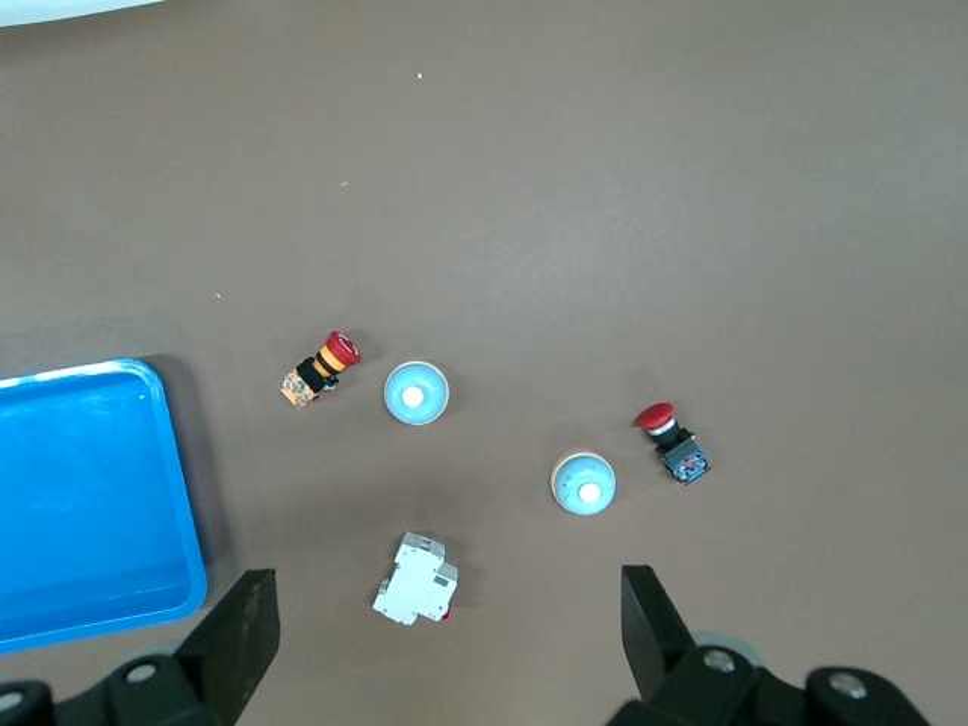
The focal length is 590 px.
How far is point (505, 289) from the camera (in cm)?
58.5
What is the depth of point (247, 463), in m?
0.593
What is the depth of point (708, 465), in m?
0.604
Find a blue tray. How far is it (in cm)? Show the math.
Position in the image: (99, 543)
Edge pixels: (57, 371), (106, 633)
Apparent size = sqrt((106 - 57)^2 + (633 - 371)^2) = 267 px
Real size ≈ 26.3 cm
Distance = focal length * real size / apparent size = 590 * 26.3 / 267 = 58.1 cm
